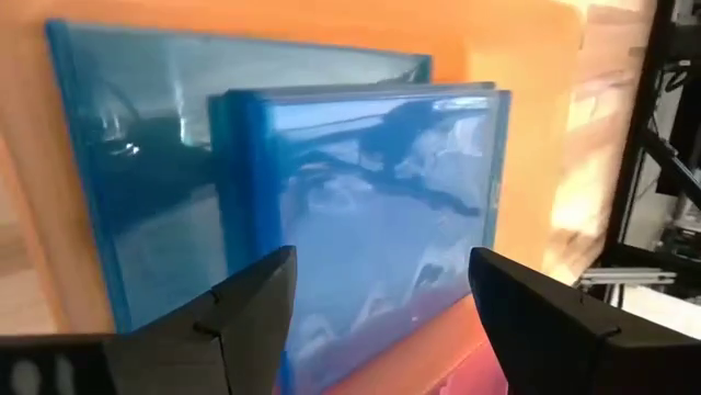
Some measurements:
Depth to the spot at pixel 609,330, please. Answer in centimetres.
5.9 centimetres.
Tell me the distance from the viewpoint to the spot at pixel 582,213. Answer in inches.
18.7 inches.
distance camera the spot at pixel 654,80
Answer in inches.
21.2 inches.
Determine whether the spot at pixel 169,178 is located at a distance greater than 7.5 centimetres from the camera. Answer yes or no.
Yes.
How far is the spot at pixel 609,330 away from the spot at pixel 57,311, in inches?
6.2 inches.
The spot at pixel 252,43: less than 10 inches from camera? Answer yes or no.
Yes.
